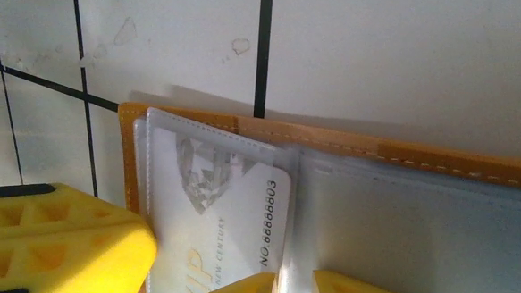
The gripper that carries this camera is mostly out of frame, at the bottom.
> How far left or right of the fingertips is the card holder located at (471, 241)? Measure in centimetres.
Right 3.5 cm
